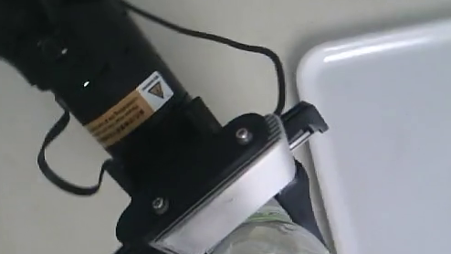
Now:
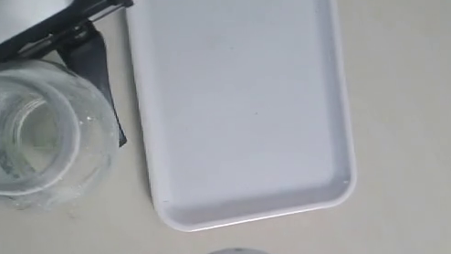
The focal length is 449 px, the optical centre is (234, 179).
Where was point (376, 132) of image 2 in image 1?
out of view
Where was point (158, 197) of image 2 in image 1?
out of view
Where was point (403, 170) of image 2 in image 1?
out of view
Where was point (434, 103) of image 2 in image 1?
out of view
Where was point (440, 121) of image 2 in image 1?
out of view
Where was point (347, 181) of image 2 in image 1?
out of view
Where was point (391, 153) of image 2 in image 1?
out of view
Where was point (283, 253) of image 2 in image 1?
out of view
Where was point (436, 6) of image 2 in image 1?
out of view
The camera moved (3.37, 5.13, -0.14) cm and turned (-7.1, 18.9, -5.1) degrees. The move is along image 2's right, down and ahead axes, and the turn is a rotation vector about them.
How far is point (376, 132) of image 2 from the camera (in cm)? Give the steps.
Same point in image 1: out of view, so can't triangulate
Estimated depth ~ 44.8 cm
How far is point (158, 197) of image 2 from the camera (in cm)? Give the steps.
Same point in image 1: out of view, so can't triangulate
Estimated depth ~ 38.3 cm
